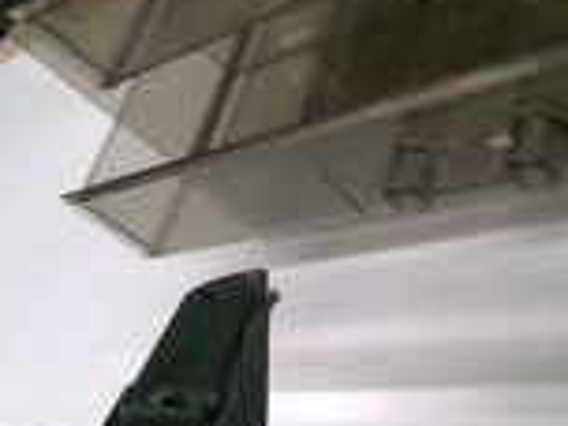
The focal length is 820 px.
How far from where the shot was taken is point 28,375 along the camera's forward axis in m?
0.325

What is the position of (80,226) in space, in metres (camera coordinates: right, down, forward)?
(-0.089, 0.006, 0.368)

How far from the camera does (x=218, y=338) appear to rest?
0.278ft

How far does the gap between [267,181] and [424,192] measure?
3.7 cm

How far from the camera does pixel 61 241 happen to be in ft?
1.220

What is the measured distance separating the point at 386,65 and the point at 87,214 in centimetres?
8.8

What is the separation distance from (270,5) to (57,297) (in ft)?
0.679

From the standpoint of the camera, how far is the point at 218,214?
0.651ft

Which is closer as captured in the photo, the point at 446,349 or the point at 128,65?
the point at 446,349

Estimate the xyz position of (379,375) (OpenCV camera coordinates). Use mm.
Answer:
(24, 41, 201)

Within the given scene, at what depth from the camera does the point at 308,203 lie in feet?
0.596

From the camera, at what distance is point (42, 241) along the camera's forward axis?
38.7cm

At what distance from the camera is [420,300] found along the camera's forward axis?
0.205 m

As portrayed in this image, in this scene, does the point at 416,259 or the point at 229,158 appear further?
the point at 416,259

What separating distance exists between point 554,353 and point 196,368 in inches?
4.49

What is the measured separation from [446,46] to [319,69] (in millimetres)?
37

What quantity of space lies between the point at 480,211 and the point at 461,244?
0.034ft

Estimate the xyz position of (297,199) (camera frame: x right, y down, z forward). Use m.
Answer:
(0.003, -0.003, 0.182)

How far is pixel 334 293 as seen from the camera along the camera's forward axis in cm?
22.8

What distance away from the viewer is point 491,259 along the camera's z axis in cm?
19.6
